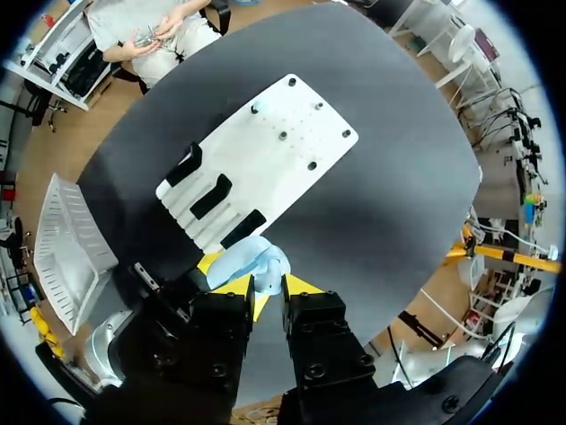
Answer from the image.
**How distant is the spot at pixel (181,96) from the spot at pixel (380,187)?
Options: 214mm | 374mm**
374mm

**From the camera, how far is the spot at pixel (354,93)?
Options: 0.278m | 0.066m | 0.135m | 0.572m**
0.278m

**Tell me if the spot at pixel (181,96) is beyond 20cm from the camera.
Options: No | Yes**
Yes

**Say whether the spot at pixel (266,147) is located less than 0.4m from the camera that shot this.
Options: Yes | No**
Yes

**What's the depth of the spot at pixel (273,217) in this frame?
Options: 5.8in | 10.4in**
10.4in

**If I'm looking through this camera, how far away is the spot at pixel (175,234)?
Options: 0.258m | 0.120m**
0.258m

